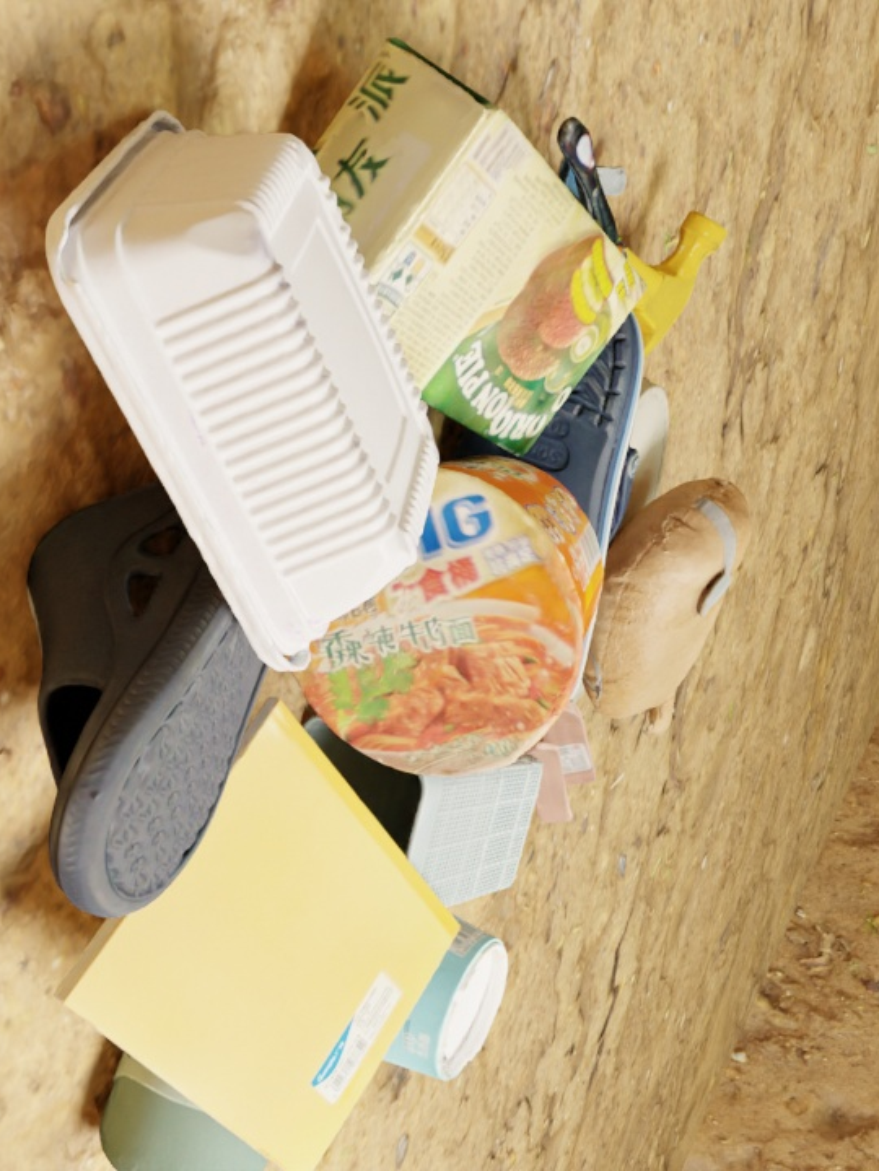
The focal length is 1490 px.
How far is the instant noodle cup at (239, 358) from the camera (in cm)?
51.4
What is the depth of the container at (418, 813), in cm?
79.6
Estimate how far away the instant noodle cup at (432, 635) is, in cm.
73.9
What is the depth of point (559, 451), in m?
0.802
